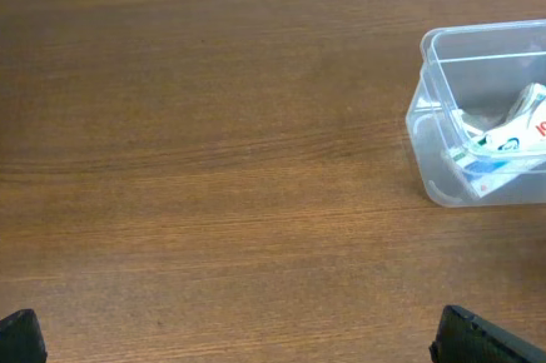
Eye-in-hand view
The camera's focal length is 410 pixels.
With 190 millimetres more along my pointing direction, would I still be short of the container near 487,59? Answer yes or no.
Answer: yes
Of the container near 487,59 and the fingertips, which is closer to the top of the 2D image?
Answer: the container near 487,59
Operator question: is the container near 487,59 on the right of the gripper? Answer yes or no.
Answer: yes
